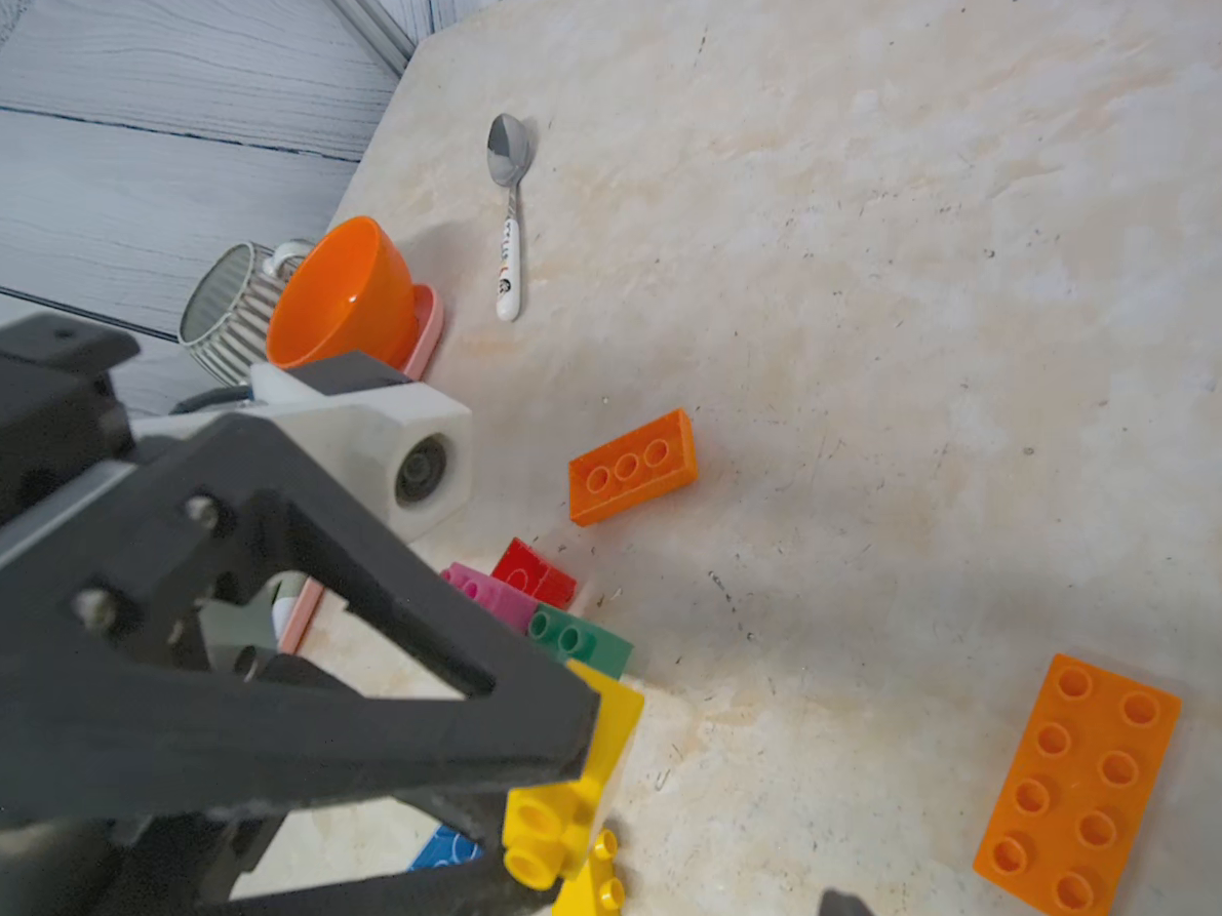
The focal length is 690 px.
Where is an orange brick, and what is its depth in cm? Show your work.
Location: (1079, 794)
Opposite edges: (1034, 906), (1123, 676)
Span in pixels = √((1123 − 1034)² + (906 − 676)²) = 247 px
Real span ≈ 6.2 cm
Depth = focal length × real span / span in pixels = 690 × 6.2 / 247 = 17.3 cm
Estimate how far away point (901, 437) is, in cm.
25.8
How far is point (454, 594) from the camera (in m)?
0.111
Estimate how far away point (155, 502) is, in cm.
9.7
